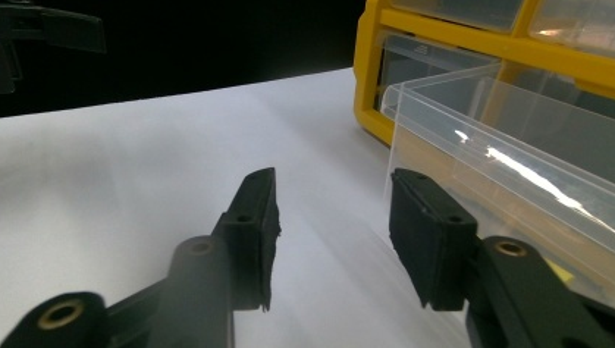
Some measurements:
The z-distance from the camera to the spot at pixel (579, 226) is 99 mm.
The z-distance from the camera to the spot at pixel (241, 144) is 313 mm.
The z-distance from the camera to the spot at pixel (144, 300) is 63 mm.
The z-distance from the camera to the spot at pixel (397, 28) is 270 mm.
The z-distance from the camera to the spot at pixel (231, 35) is 578 mm.
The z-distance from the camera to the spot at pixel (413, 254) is 86 mm.
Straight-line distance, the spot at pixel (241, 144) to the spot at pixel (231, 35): 354 mm.
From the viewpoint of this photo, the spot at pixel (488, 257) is 65 mm away.
